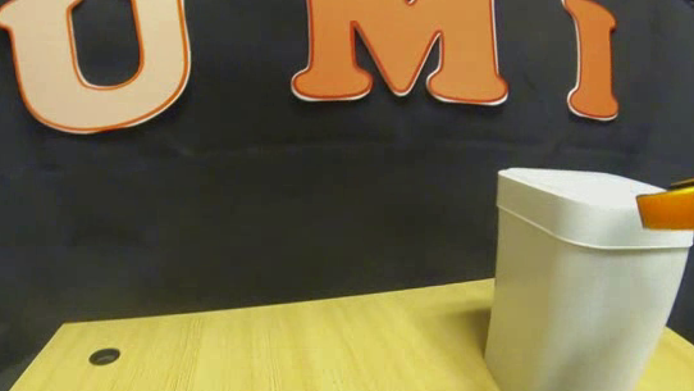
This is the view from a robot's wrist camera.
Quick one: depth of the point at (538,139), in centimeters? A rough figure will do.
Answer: 60 cm
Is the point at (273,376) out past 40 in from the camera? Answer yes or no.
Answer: No
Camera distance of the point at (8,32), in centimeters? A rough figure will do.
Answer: 46 cm
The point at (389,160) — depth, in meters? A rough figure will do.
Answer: 0.64 m
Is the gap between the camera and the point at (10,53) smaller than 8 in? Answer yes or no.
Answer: No
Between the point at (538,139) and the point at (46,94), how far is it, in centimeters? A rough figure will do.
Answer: 76 cm
